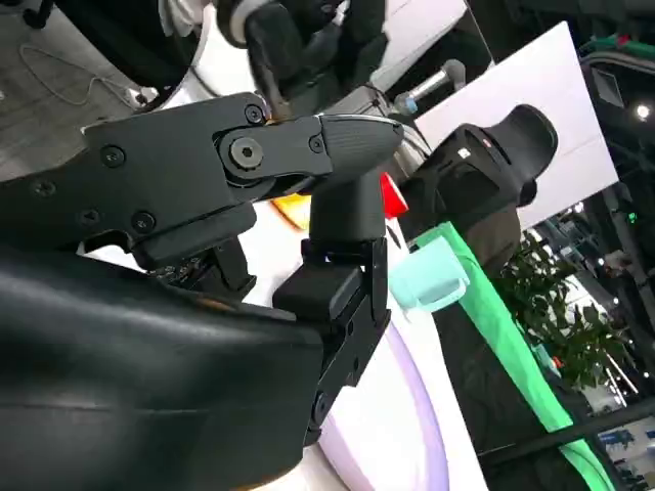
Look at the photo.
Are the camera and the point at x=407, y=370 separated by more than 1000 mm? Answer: No.
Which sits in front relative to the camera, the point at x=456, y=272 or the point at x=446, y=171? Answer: Pretty sure it's the point at x=456, y=272.
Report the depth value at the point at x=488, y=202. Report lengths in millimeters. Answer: That's 1198 mm.
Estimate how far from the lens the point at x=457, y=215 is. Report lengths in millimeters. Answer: It's roughly 1221 mm from the lens.
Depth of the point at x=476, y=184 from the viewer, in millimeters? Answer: 1200 mm.
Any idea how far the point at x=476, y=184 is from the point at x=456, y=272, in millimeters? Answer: Best guess: 715 mm.
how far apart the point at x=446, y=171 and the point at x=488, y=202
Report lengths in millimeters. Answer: Around 155 mm, point to point.
